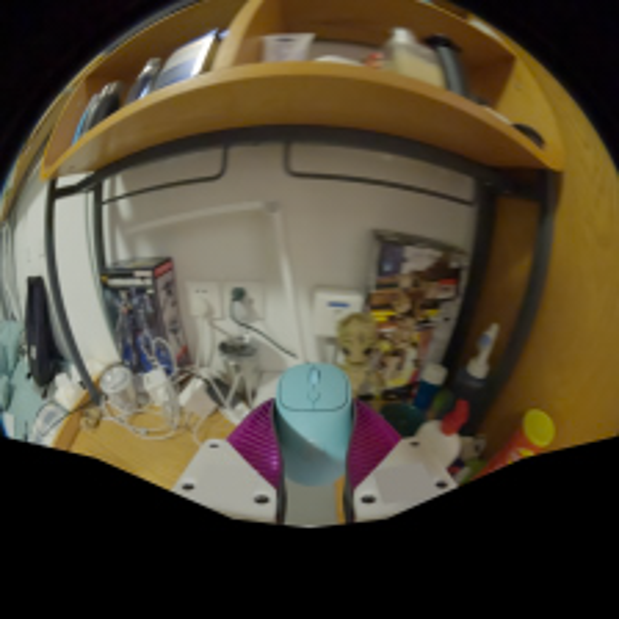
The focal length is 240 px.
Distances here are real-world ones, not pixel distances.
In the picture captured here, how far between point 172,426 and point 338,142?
1.927 ft

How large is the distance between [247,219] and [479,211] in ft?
1.57

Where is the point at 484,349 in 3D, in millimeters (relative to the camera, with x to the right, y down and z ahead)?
(281, 66, 309)

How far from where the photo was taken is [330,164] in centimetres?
38.3

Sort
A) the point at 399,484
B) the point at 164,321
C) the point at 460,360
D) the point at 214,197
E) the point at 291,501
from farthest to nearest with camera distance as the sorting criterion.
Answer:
the point at 460,360 > the point at 164,321 > the point at 214,197 > the point at 291,501 > the point at 399,484

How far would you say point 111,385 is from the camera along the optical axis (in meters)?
0.37

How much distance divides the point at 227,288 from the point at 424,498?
0.49 meters

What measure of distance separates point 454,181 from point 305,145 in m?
0.31

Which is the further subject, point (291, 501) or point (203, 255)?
point (203, 255)

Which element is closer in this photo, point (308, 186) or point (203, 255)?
point (308, 186)

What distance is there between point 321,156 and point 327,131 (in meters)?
0.14

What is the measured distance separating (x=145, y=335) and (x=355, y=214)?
0.52 m

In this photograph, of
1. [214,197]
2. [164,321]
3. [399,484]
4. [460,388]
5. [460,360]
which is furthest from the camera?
[460,360]

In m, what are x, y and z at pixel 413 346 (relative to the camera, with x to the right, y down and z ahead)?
(0.208, 0.077, 0.453)

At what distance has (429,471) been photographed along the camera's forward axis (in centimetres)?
6.9

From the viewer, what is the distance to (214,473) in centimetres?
7.2

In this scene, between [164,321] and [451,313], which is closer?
[451,313]

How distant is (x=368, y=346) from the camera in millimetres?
396

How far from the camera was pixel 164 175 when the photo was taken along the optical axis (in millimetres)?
385

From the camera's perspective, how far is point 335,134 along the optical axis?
24.8 centimetres

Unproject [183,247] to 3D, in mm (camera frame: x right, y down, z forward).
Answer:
(-269, -131, 454)

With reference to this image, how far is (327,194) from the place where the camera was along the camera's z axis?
1.341 feet

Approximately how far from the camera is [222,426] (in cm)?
43.2
